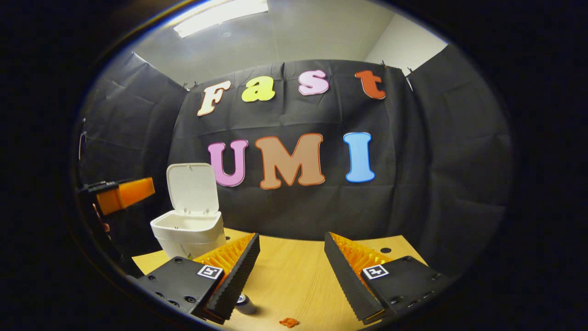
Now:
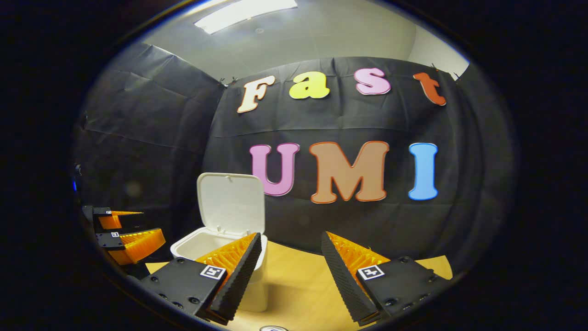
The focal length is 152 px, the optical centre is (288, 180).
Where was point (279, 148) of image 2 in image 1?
[232, 144]
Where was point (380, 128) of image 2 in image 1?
[316, 122]
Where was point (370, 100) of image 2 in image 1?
[309, 100]
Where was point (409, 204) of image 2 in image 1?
[349, 186]
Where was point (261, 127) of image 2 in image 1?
[217, 127]
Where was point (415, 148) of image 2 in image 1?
[348, 138]
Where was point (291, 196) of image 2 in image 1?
[243, 185]
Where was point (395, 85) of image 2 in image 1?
[334, 85]
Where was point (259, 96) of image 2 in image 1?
[216, 100]
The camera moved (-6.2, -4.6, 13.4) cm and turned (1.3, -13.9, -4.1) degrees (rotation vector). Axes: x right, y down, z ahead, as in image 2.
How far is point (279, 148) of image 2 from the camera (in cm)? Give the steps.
Same point in image 1: (232, 144)
Lens distortion: too large to triangulate
Estimated depth ≈ 75.0 cm
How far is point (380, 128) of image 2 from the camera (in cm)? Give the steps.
Same point in image 1: (316, 122)
Lens distortion: too large to triangulate
Estimated depth ≈ 53.9 cm
